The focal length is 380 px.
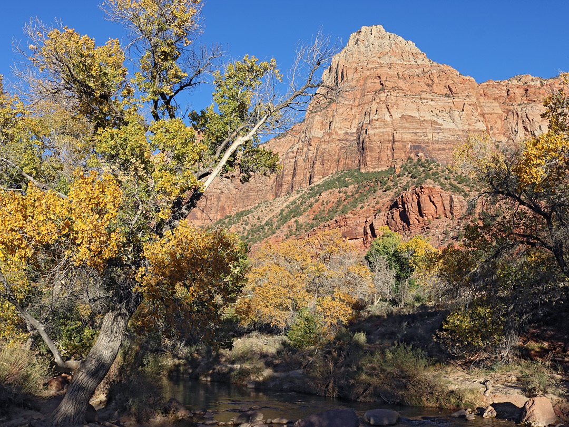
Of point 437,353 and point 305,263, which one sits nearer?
point 437,353

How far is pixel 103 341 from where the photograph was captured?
708 centimetres

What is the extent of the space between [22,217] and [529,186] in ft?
39.3

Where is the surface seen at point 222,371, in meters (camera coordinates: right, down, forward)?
(-3.63, 9.21, 22.36)

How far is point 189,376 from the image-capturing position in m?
23.4

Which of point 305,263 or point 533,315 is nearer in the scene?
point 533,315

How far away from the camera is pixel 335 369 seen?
57.7 ft

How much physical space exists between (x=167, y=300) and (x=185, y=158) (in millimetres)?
2640

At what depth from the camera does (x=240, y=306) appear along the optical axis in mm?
26016

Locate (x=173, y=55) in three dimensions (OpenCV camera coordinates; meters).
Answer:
(-2.56, -3.64, 8.84)

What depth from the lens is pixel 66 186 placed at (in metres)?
8.91

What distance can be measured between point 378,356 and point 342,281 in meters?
9.13

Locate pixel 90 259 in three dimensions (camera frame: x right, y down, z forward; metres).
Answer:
(-3.12, 0.74, 6.19)

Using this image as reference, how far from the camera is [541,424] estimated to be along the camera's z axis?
9.55m

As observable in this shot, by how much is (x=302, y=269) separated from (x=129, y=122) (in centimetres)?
1878

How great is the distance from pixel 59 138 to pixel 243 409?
10.8 meters

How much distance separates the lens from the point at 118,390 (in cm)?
1158

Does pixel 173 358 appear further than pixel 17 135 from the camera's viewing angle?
Yes

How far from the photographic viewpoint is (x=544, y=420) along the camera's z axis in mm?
9617

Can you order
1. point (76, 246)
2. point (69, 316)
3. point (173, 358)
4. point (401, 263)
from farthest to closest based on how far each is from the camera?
1. point (401, 263)
2. point (173, 358)
3. point (69, 316)
4. point (76, 246)

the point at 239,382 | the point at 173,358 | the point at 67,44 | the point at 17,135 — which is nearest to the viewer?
the point at 67,44

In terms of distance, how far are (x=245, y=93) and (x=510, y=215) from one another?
934cm

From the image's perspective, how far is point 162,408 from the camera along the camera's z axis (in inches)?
466
